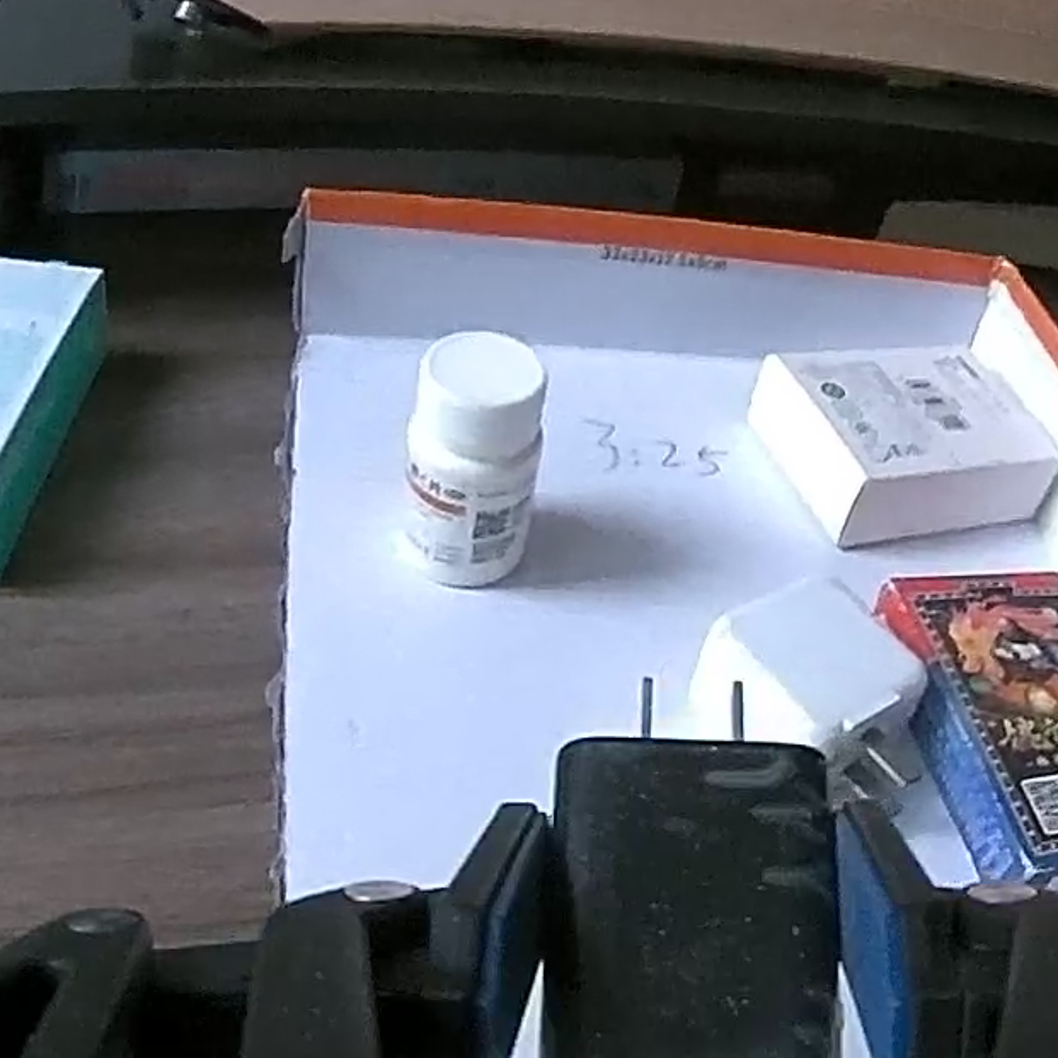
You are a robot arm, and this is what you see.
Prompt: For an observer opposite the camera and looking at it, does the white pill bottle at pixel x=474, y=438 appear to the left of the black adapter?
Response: no

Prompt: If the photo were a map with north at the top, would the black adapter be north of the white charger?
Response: no

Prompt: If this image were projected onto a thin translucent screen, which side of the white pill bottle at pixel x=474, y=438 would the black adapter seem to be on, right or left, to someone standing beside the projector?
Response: right

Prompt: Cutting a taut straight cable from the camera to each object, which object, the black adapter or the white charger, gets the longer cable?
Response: the white charger

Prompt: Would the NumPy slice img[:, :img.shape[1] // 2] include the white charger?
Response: no

